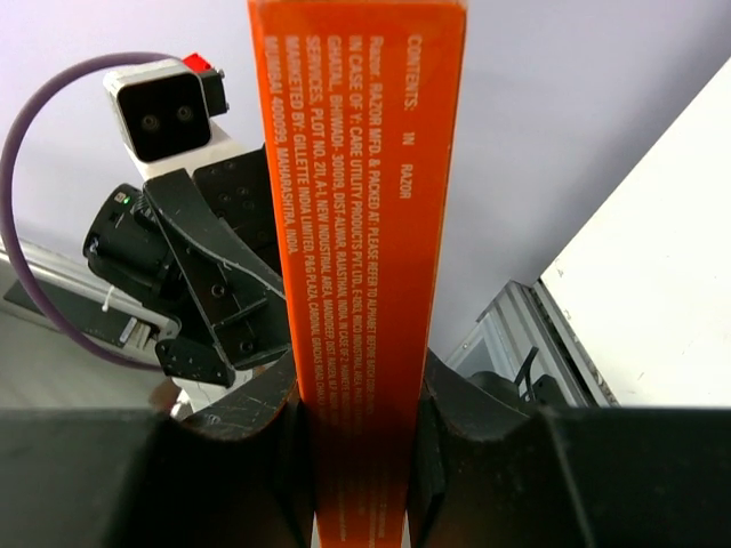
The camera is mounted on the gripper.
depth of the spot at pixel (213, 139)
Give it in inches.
9.7in
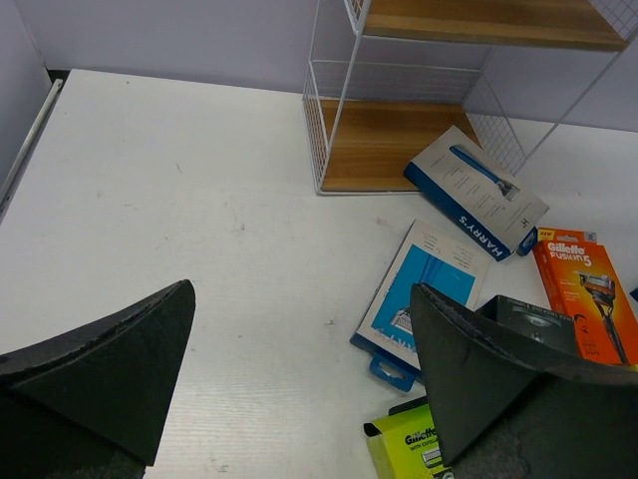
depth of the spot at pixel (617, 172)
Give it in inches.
27.3in
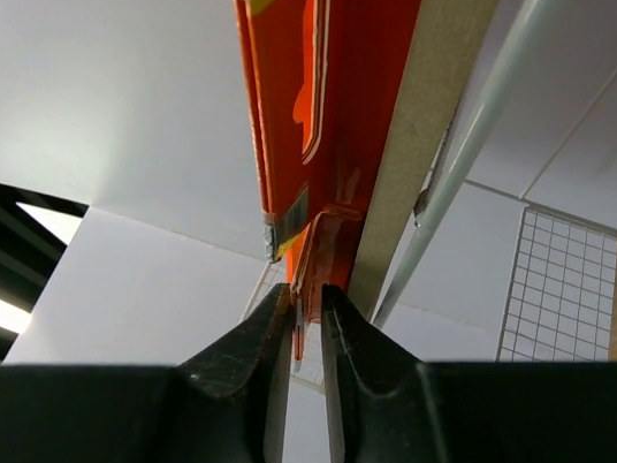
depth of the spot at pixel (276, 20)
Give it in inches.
2.3in
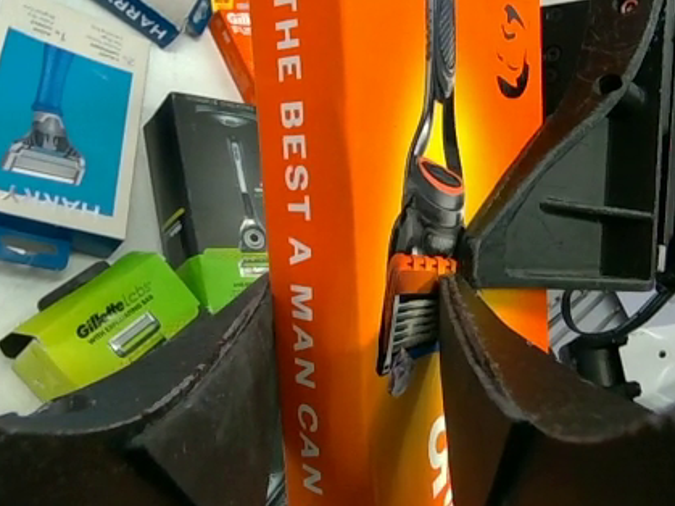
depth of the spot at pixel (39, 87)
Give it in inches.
17.8in
